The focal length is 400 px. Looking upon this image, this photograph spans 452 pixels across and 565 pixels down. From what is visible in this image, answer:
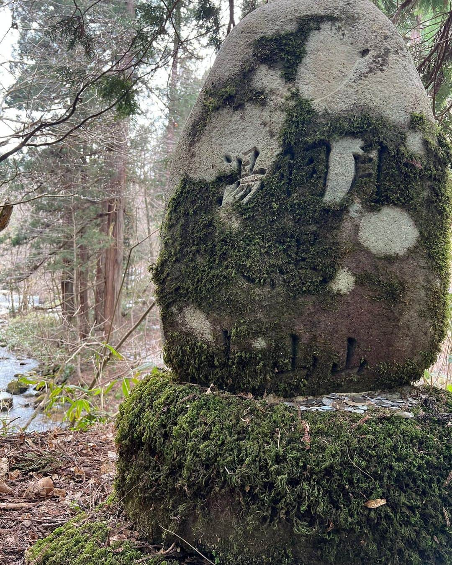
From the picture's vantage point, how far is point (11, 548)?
5.75 feet

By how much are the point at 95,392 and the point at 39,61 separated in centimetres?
418

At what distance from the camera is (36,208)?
9.21 m

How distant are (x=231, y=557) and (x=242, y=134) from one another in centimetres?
186

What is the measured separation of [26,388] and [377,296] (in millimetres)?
8944

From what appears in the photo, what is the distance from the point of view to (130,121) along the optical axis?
8.76 metres

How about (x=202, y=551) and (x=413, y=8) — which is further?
(x=413, y=8)

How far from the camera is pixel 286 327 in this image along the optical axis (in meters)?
1.77

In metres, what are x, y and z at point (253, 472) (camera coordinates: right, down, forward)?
(0.10, 0.69, 1.44)

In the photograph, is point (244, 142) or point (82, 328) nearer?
point (244, 142)

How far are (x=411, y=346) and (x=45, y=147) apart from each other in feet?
29.5

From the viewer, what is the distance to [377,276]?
5.83 ft

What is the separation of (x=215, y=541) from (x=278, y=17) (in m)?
2.51

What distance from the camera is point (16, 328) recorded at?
29.4 ft

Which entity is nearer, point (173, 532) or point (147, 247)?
point (173, 532)

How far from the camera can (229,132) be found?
2.08 metres

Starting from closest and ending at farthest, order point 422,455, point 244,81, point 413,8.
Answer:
point 422,455 → point 244,81 → point 413,8

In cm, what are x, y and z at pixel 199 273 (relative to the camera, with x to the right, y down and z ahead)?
(-13, -4, 193)

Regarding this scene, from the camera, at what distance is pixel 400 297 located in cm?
177

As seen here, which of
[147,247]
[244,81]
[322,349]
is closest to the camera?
[322,349]

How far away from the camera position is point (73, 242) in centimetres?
942

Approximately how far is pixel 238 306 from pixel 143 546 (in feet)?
3.44

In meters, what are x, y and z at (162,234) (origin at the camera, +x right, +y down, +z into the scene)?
(-0.34, -0.26, 2.12)
